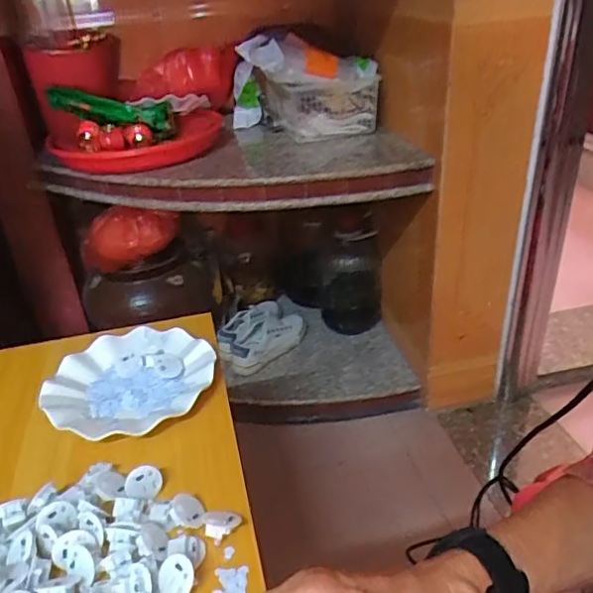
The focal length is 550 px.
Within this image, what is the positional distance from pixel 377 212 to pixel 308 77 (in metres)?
0.379

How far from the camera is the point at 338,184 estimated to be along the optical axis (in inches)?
37.80

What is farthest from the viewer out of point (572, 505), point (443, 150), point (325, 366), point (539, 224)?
point (325, 366)

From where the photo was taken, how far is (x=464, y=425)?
49.25 inches

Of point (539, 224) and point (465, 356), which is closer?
point (539, 224)

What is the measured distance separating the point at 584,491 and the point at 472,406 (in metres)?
0.932

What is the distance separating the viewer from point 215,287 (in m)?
1.577

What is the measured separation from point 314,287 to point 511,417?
600 mm

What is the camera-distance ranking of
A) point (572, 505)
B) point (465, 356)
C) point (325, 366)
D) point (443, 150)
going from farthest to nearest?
point (325, 366)
point (465, 356)
point (443, 150)
point (572, 505)

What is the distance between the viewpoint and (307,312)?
5.132 ft

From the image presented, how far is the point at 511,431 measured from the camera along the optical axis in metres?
1.225

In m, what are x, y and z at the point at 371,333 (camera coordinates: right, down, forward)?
(0.198, 0.098, 1.464)

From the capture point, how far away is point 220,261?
4.998ft

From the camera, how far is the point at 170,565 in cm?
42.6

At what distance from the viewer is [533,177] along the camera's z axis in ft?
3.354

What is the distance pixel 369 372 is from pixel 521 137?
62.0 cm

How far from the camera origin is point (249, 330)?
1379mm

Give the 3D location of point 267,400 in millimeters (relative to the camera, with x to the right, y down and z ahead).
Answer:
(-67, 236, 1263)

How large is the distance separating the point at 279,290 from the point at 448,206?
65.1 centimetres

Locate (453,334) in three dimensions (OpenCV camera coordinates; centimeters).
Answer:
(33.8, 8.2, 119.3)

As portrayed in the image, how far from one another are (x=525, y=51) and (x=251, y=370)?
2.856ft

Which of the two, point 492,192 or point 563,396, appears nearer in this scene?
point 492,192

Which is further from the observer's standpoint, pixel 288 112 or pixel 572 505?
pixel 288 112
